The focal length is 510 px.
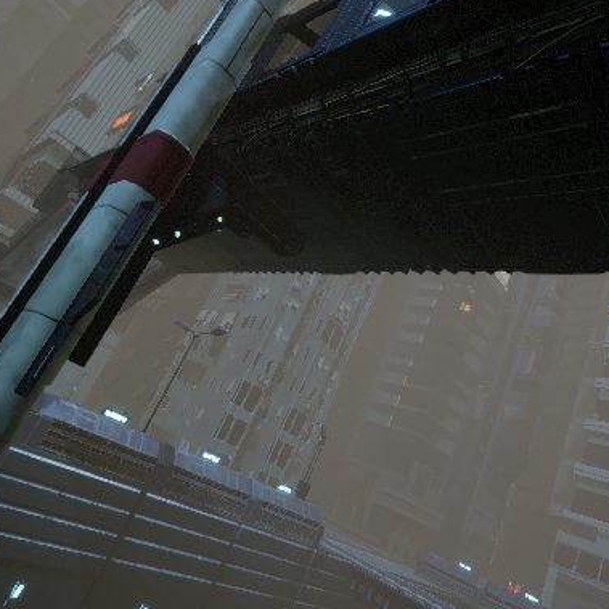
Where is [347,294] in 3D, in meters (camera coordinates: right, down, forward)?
(4.48, -1.01, 51.09)

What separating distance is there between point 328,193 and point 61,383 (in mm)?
35395

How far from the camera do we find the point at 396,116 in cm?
756

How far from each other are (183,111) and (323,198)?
3130 mm

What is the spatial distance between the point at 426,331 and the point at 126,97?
4549 centimetres

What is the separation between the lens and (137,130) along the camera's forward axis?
31.9 ft

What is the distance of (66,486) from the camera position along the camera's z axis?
833 inches

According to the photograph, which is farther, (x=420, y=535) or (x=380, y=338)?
(x=380, y=338)

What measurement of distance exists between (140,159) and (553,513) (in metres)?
72.6

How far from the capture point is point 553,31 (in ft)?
18.8

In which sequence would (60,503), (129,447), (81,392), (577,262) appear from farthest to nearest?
(81,392), (129,447), (60,503), (577,262)

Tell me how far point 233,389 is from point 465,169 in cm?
3717

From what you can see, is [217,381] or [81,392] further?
[217,381]

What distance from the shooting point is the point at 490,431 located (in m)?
67.4

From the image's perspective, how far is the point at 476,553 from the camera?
2515 inches

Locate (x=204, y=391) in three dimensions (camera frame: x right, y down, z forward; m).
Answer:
(-8.54, 7.54, 45.68)

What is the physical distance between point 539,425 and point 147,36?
64.3m

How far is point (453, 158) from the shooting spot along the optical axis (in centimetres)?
782

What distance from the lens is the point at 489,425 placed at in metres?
67.1

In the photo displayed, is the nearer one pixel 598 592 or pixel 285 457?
pixel 285 457

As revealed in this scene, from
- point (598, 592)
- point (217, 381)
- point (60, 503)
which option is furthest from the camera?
point (598, 592)

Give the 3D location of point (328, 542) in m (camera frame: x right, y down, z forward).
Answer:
(1.85, 17.05, 37.05)

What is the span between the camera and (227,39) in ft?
32.1
